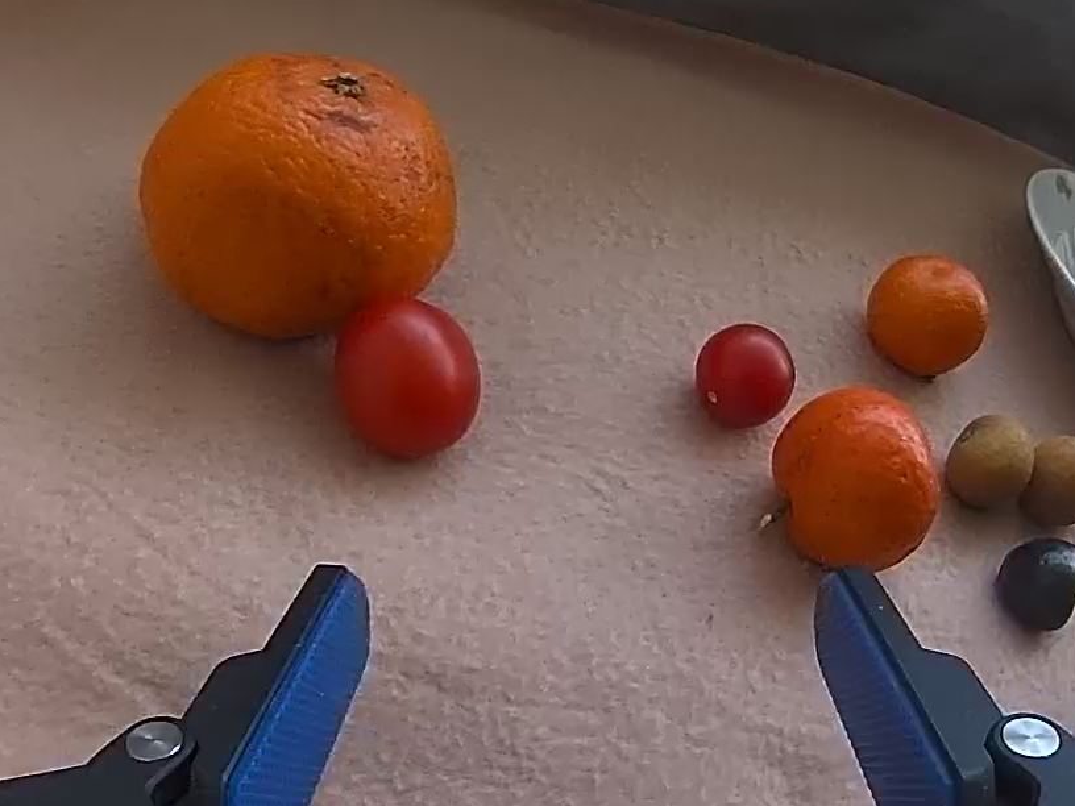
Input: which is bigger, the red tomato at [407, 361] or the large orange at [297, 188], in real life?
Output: The large orange
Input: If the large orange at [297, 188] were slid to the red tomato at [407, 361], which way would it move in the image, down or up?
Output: Down
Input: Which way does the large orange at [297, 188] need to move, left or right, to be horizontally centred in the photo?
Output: Right
